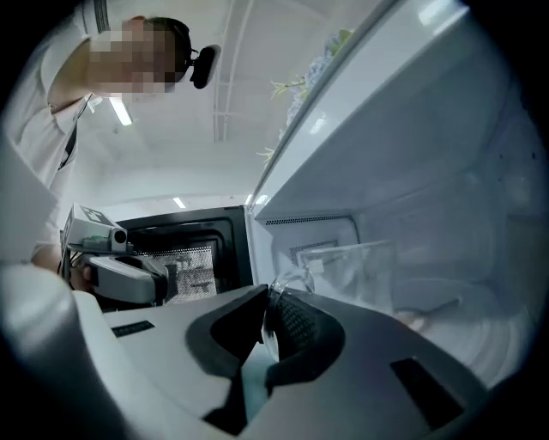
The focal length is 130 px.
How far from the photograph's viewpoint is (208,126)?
7.141 feet

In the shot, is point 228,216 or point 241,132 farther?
point 241,132

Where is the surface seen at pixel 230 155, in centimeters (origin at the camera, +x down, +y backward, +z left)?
(-144.9, -267.9, 97.3)

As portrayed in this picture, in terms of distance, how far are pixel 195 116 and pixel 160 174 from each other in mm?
1332

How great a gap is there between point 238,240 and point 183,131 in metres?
3.252

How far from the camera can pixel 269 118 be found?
237.9 centimetres

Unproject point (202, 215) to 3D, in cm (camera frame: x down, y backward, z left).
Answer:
(-0.8, -19.0, 11.1)

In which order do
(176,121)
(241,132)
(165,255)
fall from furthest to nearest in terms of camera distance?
1. (241,132)
2. (176,121)
3. (165,255)

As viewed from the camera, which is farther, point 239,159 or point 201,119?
point 239,159

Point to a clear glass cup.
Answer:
(344, 271)

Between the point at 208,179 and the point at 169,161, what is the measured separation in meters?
0.985

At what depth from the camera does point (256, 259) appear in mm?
191

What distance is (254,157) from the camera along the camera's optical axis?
9.444ft

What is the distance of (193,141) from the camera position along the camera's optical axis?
2.394 m

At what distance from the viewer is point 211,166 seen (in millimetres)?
2512

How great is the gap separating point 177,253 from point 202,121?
301.1 cm

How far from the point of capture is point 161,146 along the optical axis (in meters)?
2.084

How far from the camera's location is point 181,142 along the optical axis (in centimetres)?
228.8
